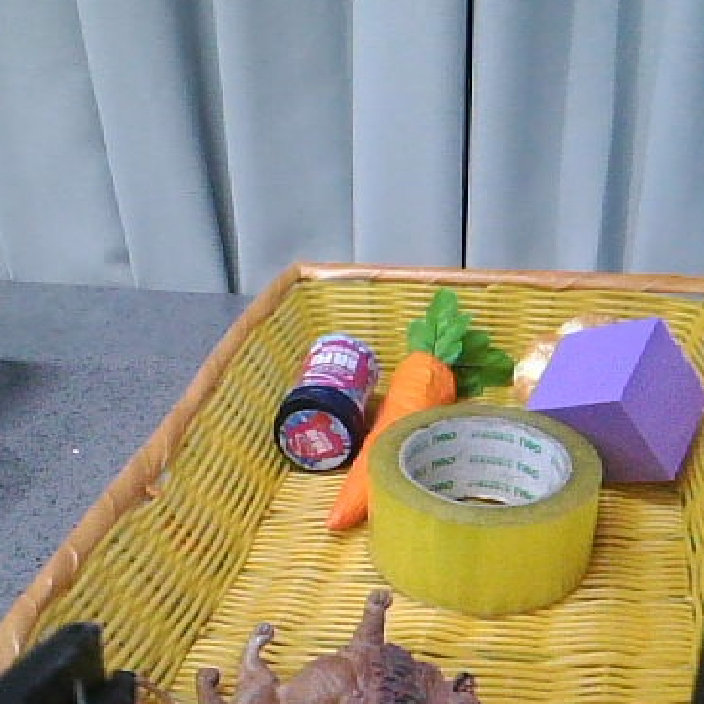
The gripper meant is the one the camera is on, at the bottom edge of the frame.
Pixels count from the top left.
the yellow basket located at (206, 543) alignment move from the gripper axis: left by 9 cm; down by 14 cm
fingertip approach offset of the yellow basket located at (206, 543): 30 cm
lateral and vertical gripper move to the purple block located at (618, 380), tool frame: right by 11 cm; down by 7 cm
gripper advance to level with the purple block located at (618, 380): 34 cm
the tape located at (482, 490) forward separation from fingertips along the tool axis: 36 cm
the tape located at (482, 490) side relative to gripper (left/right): right
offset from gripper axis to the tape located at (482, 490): right by 4 cm; down by 14 cm
